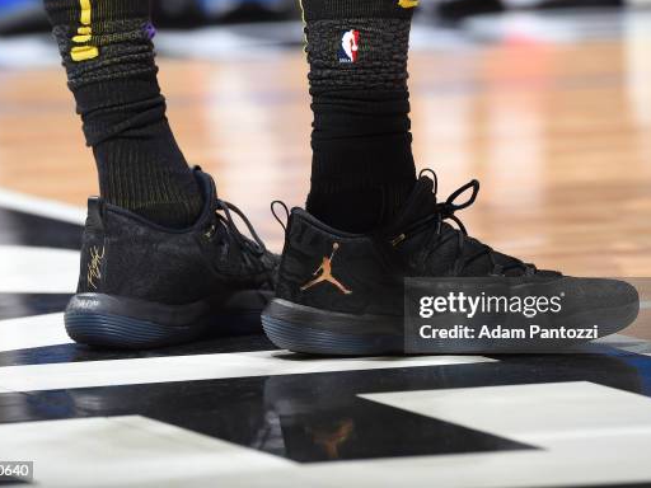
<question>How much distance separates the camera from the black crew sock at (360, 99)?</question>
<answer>~2319 mm</answer>
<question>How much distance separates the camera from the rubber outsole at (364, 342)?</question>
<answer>~2284 mm</answer>
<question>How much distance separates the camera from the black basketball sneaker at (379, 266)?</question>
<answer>~2300 mm</answer>
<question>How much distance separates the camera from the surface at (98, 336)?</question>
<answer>~2341 mm</answer>
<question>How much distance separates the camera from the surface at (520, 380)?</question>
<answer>~2167 mm</answer>
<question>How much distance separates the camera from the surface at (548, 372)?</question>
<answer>~2197 mm</answer>
